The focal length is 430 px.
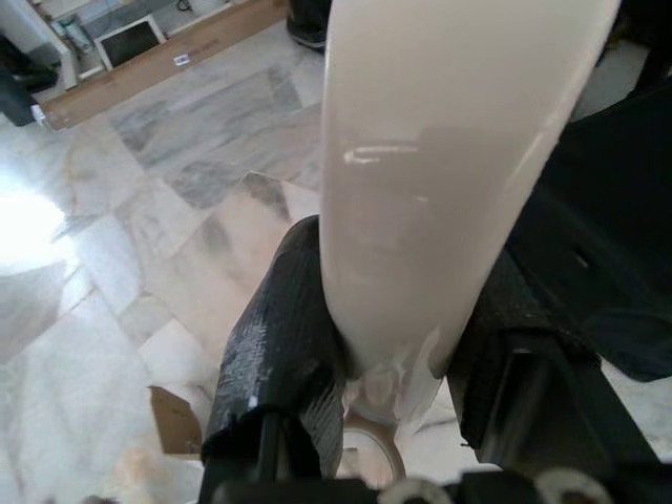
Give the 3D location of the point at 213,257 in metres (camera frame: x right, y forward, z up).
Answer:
(-0.290, 1.014, -0.026)

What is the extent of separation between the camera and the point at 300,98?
127.1cm

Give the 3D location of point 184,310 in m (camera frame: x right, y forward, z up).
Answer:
(-0.338, 0.952, -0.142)

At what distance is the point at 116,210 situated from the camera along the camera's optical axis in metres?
1.197

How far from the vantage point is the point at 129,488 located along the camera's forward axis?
2.538ft

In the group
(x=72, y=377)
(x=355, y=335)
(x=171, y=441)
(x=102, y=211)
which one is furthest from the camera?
(x=102, y=211)

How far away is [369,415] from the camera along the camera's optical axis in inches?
3.18

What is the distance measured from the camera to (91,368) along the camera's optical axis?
0.926 m

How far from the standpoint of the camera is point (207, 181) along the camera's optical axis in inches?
46.08

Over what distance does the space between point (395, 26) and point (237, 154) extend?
3.895 feet

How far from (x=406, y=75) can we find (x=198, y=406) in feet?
2.849

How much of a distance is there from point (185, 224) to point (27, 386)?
496 mm

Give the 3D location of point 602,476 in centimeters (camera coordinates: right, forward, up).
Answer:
(4.6, 7.4, -4.0)

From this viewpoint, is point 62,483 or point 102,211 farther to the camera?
point 102,211

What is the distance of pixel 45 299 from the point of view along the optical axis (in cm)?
107.0

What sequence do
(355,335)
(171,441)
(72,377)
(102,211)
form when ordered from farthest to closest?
(102,211) > (72,377) > (171,441) > (355,335)

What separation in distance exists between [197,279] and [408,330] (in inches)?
38.81

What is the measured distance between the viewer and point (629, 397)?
0.665 meters

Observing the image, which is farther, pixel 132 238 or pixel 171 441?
pixel 132 238

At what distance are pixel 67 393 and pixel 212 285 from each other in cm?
37.4

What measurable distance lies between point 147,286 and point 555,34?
3.527 ft

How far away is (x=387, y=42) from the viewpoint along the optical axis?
0.234 feet
